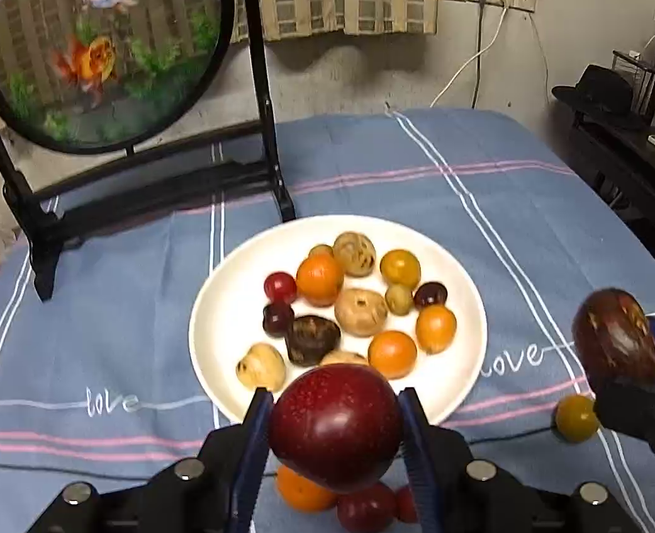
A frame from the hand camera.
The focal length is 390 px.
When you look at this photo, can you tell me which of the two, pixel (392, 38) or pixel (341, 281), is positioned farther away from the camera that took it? Pixel (392, 38) lies farther out.
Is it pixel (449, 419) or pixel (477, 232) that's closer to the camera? Pixel (449, 419) is in front.
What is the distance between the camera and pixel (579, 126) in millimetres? It's roughly 1008mm from the lens.
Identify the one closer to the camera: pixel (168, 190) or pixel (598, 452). That would be pixel (598, 452).
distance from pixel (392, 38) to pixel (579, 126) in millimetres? About 658mm apart.
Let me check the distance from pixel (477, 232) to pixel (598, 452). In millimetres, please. 270mm or so.
